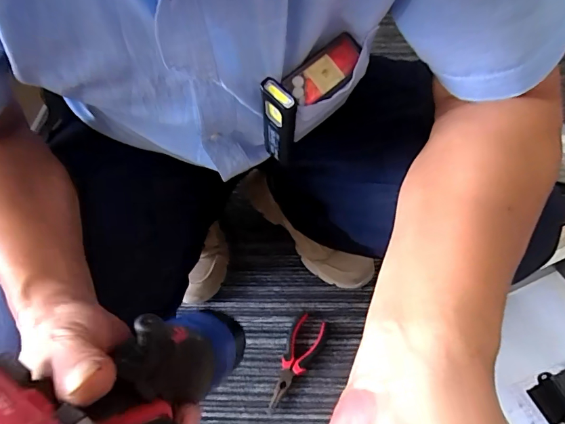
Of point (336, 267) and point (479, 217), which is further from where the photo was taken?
point (336, 267)

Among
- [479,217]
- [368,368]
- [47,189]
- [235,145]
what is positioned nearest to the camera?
[368,368]

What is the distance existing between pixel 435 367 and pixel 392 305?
0.140 feet

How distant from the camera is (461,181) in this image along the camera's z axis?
0.23m

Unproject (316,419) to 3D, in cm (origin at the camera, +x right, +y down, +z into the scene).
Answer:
(4.8, 29.4, 59.1)

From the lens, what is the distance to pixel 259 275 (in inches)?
28.61

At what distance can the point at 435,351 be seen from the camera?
0.16m

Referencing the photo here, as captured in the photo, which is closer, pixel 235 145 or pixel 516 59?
pixel 516 59

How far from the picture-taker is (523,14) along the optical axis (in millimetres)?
229

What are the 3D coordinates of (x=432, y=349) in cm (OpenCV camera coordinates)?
(5.7, 5.2, 15.7)

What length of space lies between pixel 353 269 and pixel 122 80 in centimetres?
47.9

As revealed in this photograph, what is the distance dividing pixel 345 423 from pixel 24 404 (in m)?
0.13

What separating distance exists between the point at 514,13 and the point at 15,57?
0.29 m

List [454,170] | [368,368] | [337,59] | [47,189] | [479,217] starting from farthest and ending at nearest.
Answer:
1. [47,189]
2. [337,59]
3. [454,170]
4. [479,217]
5. [368,368]

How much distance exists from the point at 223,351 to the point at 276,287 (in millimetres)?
438

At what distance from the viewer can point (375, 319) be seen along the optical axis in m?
0.19

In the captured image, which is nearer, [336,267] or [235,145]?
[235,145]

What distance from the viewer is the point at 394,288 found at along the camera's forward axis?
20.1cm

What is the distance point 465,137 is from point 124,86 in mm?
239

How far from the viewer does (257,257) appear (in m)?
0.74

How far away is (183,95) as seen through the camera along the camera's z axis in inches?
12.69

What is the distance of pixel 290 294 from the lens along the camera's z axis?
2.320 ft

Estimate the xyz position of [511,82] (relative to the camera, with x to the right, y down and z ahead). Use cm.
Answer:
(14.1, -7.9, 25.6)
